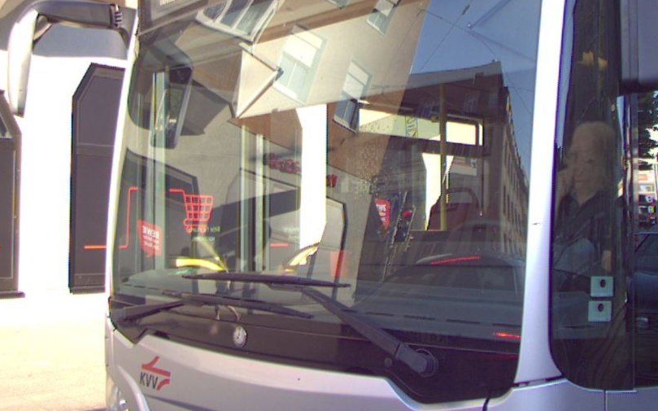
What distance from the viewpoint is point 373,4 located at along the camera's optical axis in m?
3.12

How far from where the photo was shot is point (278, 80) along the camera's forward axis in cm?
337

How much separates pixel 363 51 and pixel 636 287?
130 cm

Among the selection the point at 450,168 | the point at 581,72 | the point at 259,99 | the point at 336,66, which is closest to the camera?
the point at 581,72

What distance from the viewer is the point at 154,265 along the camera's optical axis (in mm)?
4049

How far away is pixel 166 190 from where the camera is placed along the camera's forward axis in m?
4.15

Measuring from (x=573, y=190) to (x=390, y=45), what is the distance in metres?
0.94

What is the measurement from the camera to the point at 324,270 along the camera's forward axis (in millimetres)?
3267

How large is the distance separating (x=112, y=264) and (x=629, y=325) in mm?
4945

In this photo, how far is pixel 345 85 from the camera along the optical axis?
3.12 m

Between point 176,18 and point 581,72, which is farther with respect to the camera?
point 176,18

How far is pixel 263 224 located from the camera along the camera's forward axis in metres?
4.68

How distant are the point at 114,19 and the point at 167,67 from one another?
0.36 metres

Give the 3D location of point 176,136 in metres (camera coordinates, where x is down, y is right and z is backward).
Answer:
(-0.34, -0.78, -4.04)

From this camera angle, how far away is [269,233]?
4599 mm

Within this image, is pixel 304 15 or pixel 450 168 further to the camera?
pixel 450 168

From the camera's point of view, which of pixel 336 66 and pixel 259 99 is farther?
pixel 259 99

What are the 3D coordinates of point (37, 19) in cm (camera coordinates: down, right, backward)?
(-84, -137, -368)

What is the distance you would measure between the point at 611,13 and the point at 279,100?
1408 mm

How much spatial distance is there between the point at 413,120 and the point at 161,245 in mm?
1444

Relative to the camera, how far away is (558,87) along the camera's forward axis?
7.71ft

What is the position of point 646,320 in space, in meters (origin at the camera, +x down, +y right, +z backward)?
(0.95, 2.68, -7.27)

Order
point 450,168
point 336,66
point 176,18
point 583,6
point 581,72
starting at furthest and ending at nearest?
point 450,168, point 176,18, point 336,66, point 583,6, point 581,72
